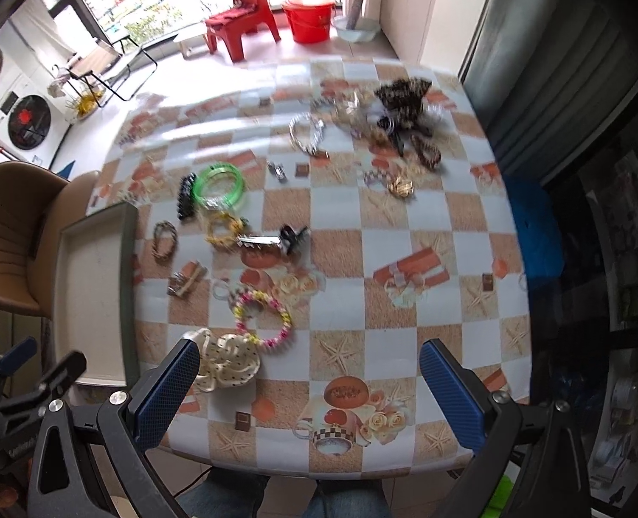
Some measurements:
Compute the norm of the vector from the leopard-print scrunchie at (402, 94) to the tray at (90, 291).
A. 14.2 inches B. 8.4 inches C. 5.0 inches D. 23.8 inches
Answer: D.
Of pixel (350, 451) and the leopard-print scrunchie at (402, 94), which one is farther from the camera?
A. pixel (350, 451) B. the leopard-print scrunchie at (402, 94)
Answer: B.
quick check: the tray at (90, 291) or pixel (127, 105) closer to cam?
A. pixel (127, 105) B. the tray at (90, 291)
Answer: B.
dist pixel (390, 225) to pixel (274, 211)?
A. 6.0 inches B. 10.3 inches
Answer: A.
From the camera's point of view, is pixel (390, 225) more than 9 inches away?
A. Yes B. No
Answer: A.
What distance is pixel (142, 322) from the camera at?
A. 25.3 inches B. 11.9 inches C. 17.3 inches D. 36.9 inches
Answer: B.
